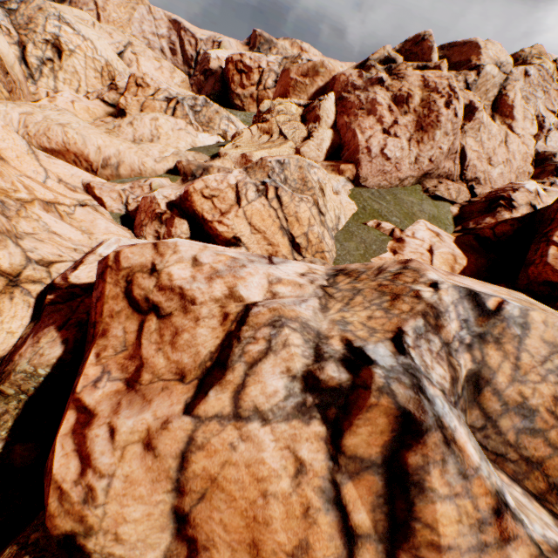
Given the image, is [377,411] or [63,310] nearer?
[377,411]

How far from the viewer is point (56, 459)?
396cm

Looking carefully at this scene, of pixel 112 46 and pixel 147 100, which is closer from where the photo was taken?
pixel 147 100

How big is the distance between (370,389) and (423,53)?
71.9 feet

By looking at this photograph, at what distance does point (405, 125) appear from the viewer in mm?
14055

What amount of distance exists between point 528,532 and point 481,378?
1836 millimetres

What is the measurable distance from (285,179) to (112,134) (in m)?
10.4

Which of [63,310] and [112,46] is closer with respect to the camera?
[63,310]

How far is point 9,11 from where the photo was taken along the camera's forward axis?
34.3 meters

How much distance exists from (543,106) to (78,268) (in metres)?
29.9

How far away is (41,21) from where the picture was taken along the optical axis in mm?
34312

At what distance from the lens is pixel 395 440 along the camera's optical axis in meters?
3.38

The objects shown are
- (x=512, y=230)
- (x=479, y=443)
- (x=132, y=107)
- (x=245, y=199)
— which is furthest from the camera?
(x=132, y=107)

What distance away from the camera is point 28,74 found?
112 feet

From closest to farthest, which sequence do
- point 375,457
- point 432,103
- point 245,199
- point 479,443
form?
point 375,457 < point 479,443 < point 245,199 < point 432,103

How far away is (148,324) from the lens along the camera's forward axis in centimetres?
507

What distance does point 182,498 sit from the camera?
360 cm

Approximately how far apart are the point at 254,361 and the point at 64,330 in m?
5.05

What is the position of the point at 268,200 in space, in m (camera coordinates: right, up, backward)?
(-0.40, 2.88, -10.19)

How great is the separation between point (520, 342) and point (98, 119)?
3956cm

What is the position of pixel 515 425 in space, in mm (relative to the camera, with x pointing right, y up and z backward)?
(3510, -2178, -4137)

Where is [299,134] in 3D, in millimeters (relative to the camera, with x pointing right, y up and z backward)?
(1160, 8170, -15797)

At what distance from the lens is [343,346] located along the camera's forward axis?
4.20 metres
